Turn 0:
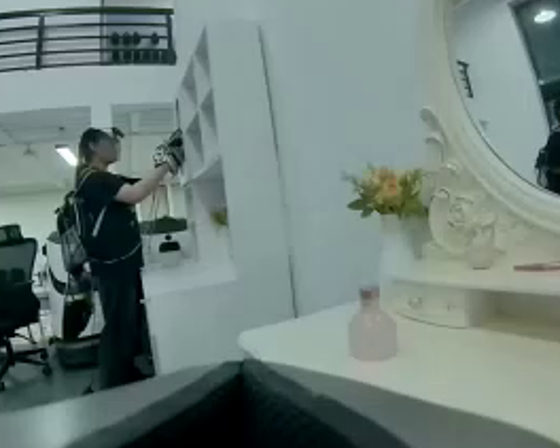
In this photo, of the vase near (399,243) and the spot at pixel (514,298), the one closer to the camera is the spot at pixel (514,298).
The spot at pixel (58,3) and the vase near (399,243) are 454cm apart.
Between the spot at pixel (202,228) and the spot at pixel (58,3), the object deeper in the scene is the spot at pixel (58,3).
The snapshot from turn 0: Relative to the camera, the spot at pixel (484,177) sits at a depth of 53cm.
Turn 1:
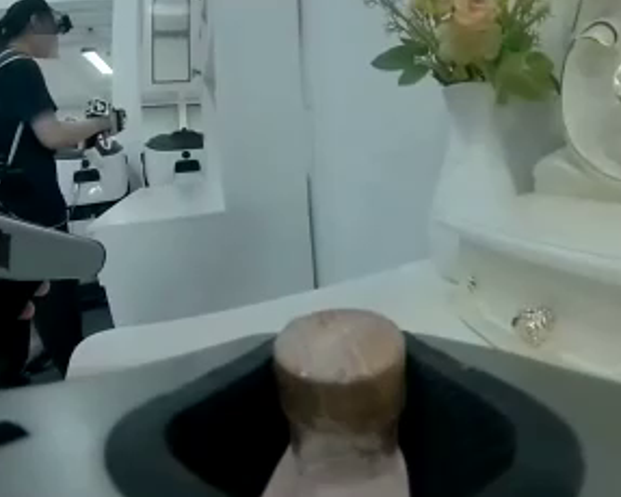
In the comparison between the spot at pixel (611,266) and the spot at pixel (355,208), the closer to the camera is the spot at pixel (611,266).
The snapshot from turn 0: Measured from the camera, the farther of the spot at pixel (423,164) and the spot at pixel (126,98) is the spot at pixel (126,98).
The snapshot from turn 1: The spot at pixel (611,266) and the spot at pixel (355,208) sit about 59cm from each other.
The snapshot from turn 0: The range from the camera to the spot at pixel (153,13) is 321cm.
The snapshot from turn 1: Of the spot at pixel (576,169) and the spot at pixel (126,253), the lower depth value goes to the spot at pixel (576,169).
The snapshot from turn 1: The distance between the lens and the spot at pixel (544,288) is 15cm.
